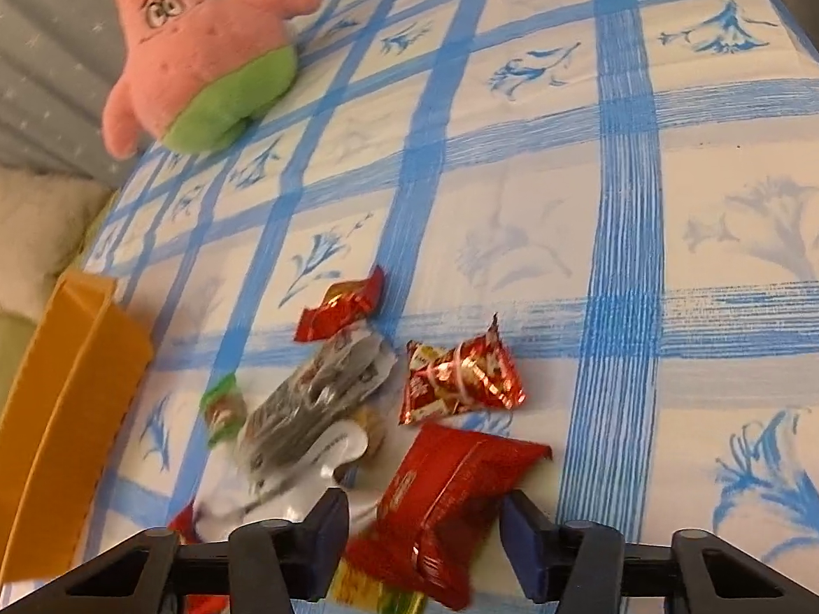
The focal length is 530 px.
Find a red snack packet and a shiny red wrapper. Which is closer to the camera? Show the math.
Red snack packet: at (452, 508), depth ≈ 15.9 cm
Shiny red wrapper: at (459, 382), depth ≈ 19.2 cm
Compare the depths: 15.9 < 19.2
Closer to the camera: red snack packet
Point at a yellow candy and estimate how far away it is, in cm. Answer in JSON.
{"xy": [382, 598], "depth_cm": 17.6}
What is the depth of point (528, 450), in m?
0.172
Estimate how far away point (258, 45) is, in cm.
38.7
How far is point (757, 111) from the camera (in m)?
0.172
